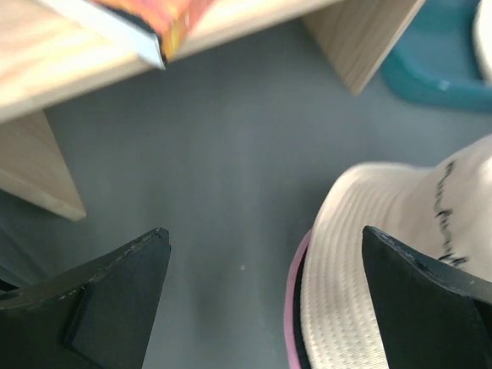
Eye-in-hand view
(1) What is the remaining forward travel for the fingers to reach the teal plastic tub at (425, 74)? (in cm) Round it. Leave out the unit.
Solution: 26
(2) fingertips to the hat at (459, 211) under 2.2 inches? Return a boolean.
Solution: false
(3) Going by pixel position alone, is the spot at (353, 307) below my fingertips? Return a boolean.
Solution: true
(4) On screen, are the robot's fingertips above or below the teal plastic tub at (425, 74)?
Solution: below
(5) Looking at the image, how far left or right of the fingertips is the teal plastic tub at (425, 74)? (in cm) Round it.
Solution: right 18
